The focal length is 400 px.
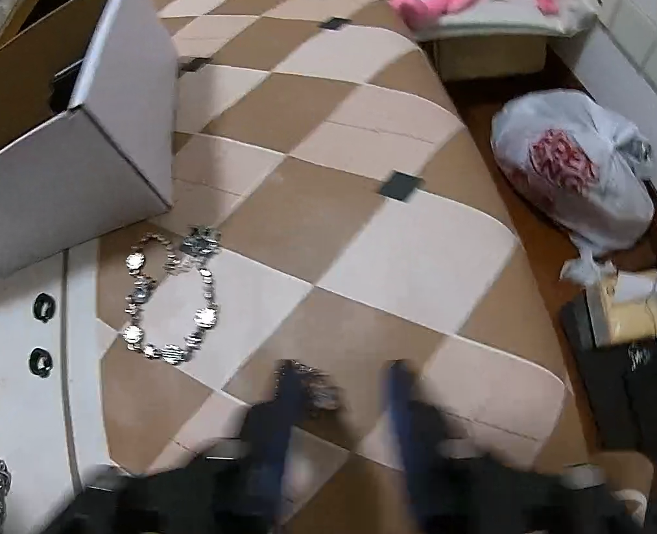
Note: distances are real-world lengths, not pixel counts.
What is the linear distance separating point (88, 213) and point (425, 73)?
17.0 centimetres

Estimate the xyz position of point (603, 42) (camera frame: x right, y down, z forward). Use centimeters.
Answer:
(47.0, -39.1, 48.7)

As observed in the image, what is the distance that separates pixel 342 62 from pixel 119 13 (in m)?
0.11

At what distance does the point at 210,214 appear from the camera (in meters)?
0.16

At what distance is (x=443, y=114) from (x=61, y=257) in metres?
0.20

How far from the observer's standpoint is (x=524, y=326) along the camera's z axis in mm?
126

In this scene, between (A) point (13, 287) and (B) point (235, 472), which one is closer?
(B) point (235, 472)

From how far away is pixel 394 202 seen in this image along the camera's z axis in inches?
5.92

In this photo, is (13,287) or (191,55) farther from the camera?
(191,55)

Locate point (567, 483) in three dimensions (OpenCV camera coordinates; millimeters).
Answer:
(50, 46, 65)

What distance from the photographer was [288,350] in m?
0.14

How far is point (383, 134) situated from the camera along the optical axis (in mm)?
163

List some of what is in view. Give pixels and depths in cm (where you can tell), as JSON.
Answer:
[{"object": "plastic bag", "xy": [573, 167], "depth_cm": 44.1}, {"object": "thin chain", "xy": [313, 391]}, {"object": "silver disc necklace", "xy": [170, 297]}]

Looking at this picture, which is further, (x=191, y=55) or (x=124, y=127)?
(x=191, y=55)

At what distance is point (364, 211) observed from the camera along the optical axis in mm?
151

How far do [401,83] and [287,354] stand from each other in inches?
5.19

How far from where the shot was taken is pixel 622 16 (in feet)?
1.35

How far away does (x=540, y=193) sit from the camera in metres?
0.53
